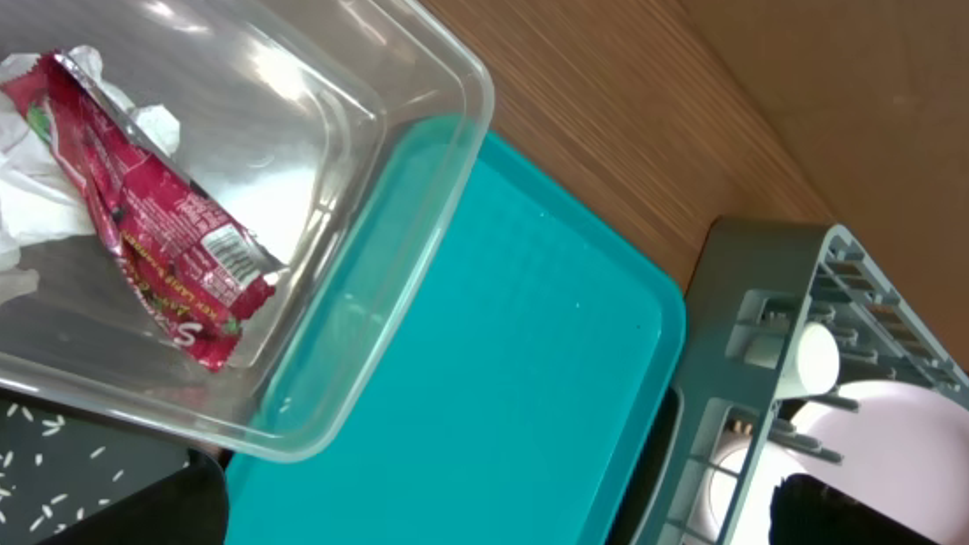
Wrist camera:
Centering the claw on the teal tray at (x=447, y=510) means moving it 0.037 m left and 0.229 m down.
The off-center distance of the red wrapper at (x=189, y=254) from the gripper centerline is 0.144 m left.
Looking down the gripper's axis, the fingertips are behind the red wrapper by 0.171 m.
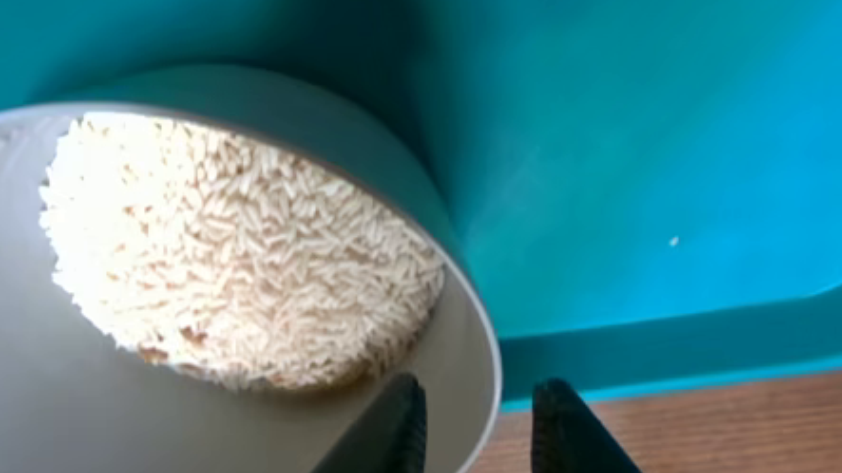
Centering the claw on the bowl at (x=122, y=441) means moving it 0.088 m left and 0.051 m down.
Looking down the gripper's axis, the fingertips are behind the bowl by 0.037 m.
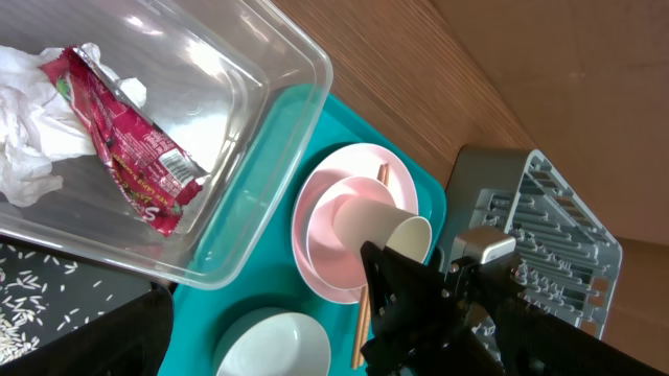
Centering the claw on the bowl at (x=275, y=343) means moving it 0.064 m left and 0.232 m down.
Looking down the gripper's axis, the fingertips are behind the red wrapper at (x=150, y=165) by 0.172 m.
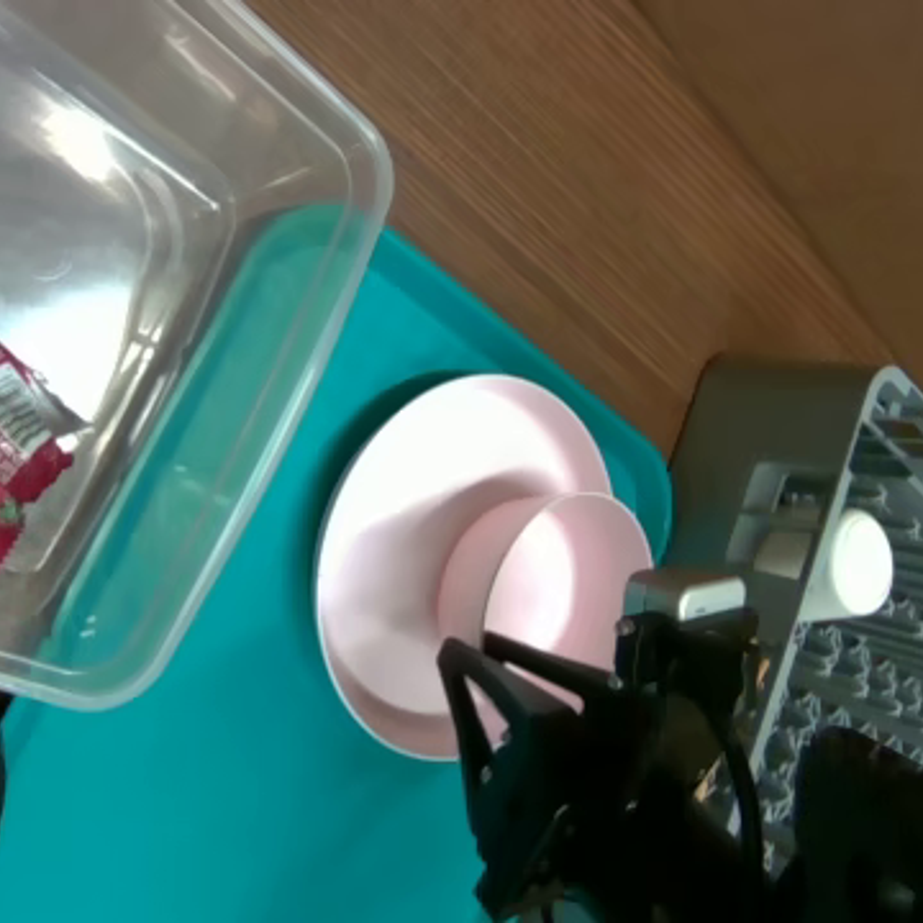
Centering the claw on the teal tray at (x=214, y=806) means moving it 0.081 m left and 0.214 m down.
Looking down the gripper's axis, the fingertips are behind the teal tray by 0.182 m.
